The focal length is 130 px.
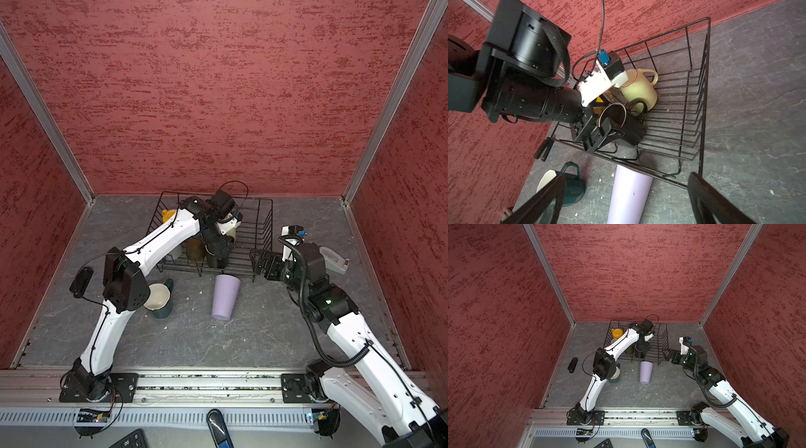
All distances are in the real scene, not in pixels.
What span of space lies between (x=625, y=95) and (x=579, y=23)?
417 millimetres

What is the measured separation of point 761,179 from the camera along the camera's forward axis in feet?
0.706

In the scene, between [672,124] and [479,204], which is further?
[479,204]

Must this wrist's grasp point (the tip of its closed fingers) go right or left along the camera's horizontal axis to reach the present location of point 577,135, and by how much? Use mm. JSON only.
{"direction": "left", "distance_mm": 84}

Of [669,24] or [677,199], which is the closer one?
[677,199]

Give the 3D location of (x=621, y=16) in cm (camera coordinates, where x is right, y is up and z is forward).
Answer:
(-1.2, 32.7, 47.1)

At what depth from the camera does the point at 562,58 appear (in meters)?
0.159

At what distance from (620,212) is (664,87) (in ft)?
1.073

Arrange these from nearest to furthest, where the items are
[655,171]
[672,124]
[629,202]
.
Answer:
1. [629,202]
2. [655,171]
3. [672,124]

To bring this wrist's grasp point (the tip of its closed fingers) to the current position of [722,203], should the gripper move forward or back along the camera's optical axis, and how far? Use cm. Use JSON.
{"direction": "back", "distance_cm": 3.1}

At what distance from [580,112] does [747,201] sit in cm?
32.0

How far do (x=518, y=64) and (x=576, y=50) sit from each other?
598 millimetres

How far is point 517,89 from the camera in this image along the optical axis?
0.155 m

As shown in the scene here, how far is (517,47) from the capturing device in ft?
0.455

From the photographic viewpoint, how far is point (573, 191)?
14.07 inches

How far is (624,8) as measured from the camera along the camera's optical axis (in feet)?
1.473

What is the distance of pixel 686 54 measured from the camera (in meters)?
0.419

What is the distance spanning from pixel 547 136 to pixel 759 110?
832 mm

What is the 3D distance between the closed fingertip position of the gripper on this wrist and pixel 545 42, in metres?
0.160

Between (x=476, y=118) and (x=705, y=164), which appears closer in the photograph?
(x=705, y=164)

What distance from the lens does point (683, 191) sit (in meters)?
0.266

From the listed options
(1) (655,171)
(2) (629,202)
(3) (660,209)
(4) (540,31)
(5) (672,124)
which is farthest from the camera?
(5) (672,124)

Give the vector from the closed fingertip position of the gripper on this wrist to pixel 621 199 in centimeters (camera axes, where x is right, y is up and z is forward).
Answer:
(-0.7, -11.8, 15.9)

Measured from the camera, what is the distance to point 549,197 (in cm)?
6.8

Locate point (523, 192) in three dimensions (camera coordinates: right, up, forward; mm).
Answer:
(-461, -355, 573)

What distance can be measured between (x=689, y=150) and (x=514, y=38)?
352 millimetres

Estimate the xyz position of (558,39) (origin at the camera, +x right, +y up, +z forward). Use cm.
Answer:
(-7.7, 7.6, 14.7)
